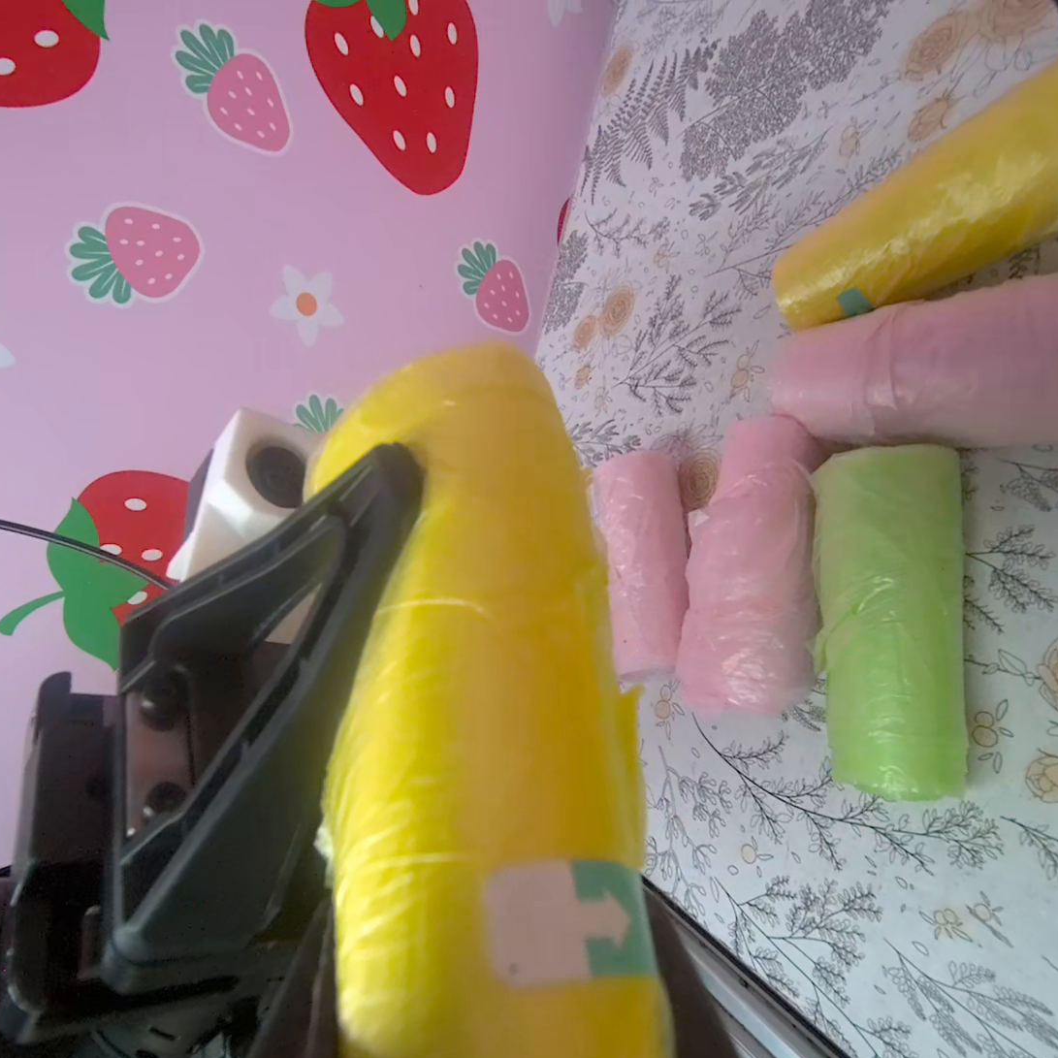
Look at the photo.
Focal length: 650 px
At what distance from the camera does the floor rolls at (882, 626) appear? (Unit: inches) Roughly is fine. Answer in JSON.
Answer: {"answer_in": 11}
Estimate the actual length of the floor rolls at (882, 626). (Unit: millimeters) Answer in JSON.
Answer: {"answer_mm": 137}
